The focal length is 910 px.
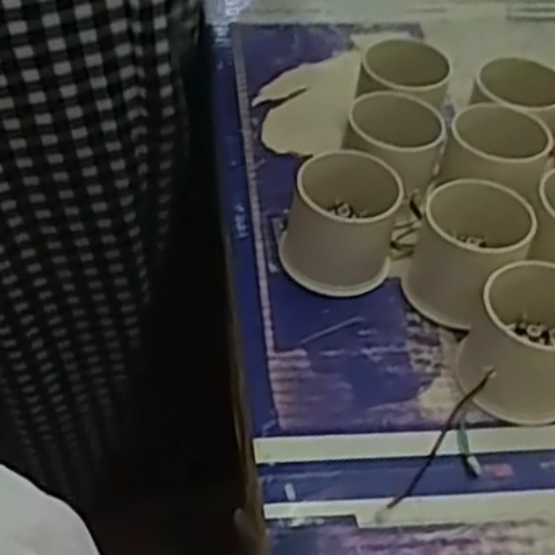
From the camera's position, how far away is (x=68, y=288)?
646 mm

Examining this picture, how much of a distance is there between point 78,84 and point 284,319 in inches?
7.59

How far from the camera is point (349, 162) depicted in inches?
17.94

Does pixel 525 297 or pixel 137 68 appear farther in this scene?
pixel 137 68

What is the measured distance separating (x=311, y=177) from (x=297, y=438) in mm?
127

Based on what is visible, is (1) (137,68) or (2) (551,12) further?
(2) (551,12)

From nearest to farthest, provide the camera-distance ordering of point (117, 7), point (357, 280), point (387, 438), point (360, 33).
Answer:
point (387, 438)
point (357, 280)
point (117, 7)
point (360, 33)

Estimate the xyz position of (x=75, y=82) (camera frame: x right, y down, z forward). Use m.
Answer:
(-0.117, -0.113, 0.521)

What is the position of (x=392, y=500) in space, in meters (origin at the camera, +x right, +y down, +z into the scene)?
(0.047, 0.092, 0.379)

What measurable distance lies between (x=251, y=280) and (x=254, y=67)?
0.181 metres

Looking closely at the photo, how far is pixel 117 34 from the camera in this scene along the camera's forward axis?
0.512m

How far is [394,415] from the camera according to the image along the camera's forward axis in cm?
41.0

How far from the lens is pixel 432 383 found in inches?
16.71

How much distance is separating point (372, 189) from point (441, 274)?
5.9 cm

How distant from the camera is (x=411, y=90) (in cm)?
50.2

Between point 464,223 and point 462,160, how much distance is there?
0.044m

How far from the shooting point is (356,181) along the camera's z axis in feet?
1.509

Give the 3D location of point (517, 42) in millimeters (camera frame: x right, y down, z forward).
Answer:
(161, -158, 624)

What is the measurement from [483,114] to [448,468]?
194mm

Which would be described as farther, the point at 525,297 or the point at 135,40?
the point at 135,40

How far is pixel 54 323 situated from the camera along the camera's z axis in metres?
0.666

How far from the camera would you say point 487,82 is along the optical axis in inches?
20.72

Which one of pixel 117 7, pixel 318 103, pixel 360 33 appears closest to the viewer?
pixel 117 7
